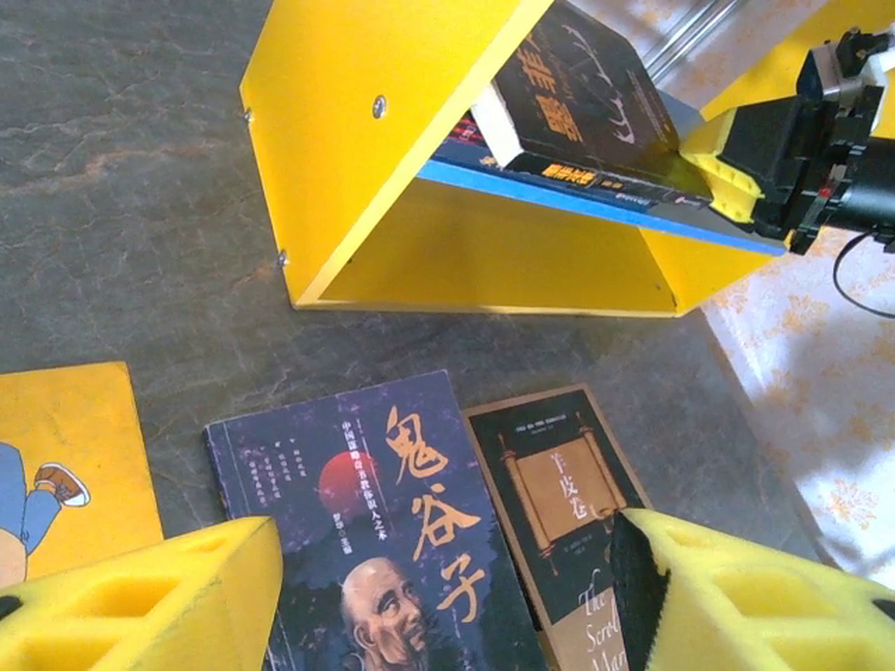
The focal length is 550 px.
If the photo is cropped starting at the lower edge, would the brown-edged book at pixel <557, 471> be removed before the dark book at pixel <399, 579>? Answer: no
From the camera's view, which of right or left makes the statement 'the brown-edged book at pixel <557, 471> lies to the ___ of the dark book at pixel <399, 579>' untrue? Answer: left
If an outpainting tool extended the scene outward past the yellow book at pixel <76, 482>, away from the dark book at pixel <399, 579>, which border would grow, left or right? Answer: left
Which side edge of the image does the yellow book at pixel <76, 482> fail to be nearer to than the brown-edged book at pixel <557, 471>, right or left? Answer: right
